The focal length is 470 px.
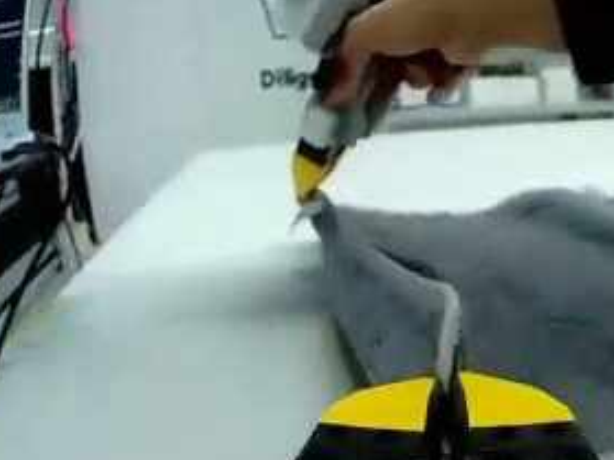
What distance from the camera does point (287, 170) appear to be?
2.596 feet

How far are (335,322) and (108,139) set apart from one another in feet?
8.510

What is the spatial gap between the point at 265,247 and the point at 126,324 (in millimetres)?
163

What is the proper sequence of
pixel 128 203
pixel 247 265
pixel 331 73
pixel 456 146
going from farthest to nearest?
1. pixel 128 203
2. pixel 456 146
3. pixel 247 265
4. pixel 331 73

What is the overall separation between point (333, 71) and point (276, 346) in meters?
0.189

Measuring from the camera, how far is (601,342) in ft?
0.682

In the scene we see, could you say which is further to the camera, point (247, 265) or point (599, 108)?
point (599, 108)

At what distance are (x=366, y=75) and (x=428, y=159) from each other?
0.481m

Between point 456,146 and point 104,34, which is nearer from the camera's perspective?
point 456,146

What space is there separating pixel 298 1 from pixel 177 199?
1.370 ft

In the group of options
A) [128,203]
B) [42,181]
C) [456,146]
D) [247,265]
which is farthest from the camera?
[128,203]

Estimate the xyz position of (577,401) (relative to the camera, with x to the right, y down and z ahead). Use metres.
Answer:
(0.114, 0.082, 0.174)

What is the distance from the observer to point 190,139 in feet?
8.705

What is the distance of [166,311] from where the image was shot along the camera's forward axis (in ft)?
1.084

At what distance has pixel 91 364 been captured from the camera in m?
0.266

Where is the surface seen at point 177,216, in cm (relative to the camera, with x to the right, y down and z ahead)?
(-16.5, -1.3, 57.5)

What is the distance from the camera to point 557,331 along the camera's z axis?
8.70 inches

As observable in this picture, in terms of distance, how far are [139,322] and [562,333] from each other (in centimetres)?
27.2

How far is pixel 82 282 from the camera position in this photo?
0.392 meters

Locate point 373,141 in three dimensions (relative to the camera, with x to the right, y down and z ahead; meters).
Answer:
(0.144, -0.194, 1.013)

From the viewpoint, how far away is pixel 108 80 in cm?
244.1

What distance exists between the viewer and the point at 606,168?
582mm
